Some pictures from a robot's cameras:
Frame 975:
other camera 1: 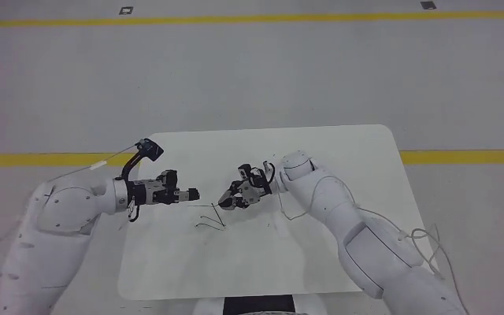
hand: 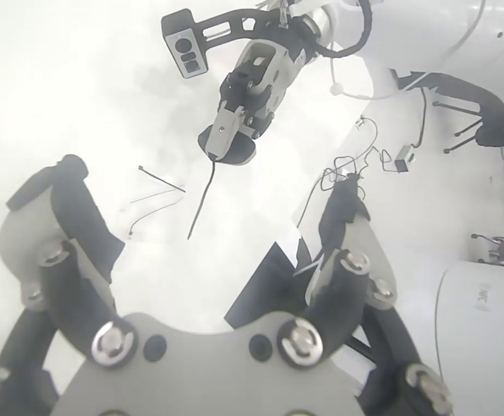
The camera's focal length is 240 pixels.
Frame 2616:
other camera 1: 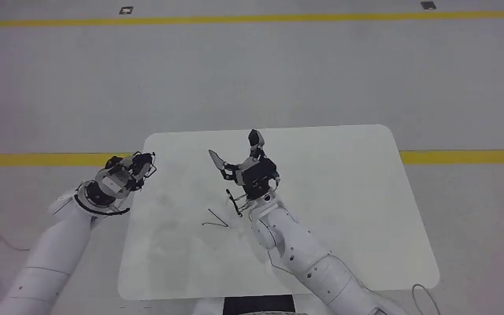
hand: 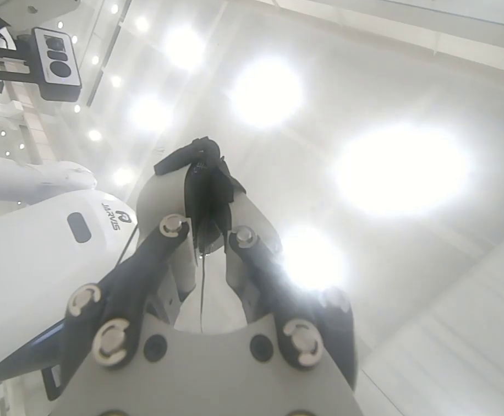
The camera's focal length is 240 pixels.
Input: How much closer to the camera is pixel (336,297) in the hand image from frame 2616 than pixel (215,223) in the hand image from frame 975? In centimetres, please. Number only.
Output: 32.5
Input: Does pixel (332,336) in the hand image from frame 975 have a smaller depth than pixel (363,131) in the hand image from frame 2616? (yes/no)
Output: Yes.
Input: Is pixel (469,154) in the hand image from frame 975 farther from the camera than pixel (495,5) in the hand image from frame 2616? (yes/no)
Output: Yes.
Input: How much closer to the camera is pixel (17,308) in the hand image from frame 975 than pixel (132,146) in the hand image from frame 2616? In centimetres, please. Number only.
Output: 487.8
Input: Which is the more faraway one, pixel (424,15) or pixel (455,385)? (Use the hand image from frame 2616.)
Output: pixel (455,385)
